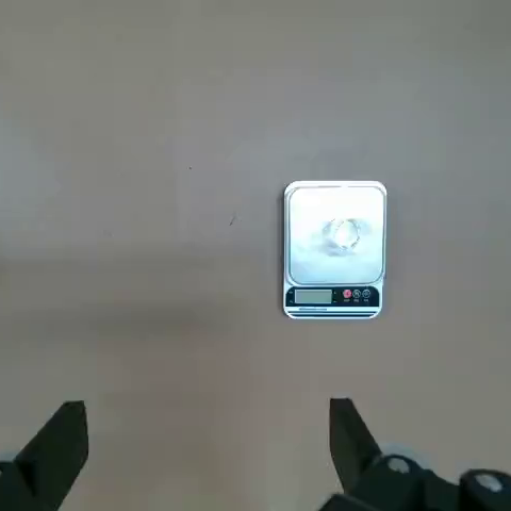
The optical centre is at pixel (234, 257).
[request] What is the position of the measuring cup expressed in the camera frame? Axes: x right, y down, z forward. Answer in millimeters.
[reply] (155, -34, 587)
